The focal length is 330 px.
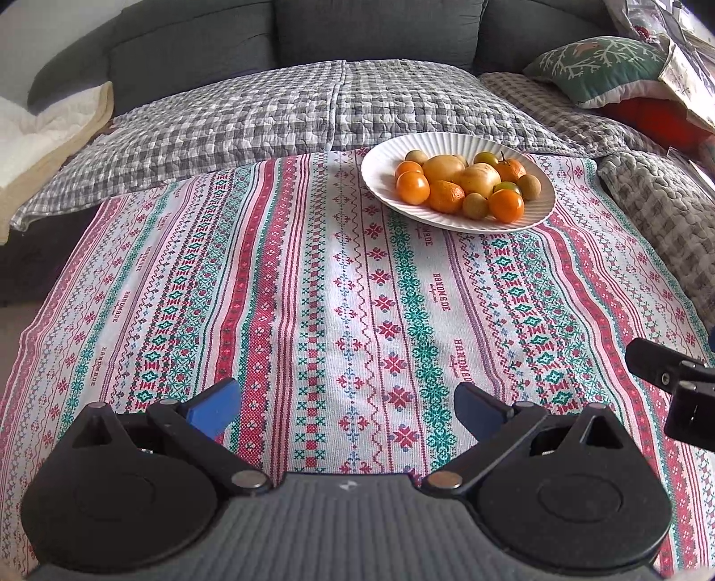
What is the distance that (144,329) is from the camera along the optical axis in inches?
10.50

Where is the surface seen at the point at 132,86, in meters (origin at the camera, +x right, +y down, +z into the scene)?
(-0.693, -0.705, 0.726)

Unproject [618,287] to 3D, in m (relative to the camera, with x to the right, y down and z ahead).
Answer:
(0.270, -0.019, 0.250)

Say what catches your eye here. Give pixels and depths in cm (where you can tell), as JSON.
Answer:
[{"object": "patterned cloth", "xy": [313, 291], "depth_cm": 27.2}, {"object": "fruits", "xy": [465, 188], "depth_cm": 30.6}, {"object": "cream blanket", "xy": [40, 134]}, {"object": "white ribbed plate", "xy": [380, 170], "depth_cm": 34.7}]

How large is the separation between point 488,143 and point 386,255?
230 mm

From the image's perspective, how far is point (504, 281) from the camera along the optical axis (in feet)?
0.895

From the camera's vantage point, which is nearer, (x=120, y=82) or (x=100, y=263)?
(x=100, y=263)

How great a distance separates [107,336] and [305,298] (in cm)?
20.5

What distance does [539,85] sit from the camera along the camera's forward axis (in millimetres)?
591

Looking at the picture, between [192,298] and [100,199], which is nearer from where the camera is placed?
[192,298]

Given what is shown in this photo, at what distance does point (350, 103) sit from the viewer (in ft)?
1.437

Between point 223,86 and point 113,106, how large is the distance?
0.470m

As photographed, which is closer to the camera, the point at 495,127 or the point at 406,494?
the point at 406,494

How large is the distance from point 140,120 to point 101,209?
0.413 metres

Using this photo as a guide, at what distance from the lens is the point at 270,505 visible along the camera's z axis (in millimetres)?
53

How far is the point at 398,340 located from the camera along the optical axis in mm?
245

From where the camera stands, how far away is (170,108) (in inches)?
26.30

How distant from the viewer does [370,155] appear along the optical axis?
353 mm
